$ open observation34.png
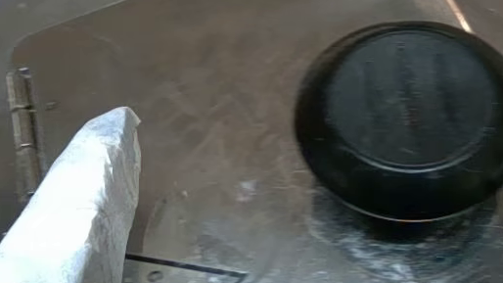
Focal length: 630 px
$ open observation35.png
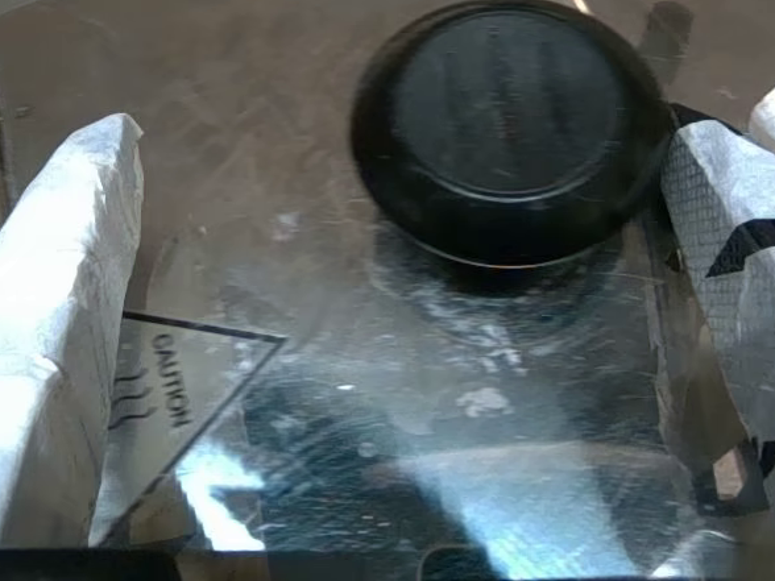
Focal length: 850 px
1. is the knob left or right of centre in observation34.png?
right
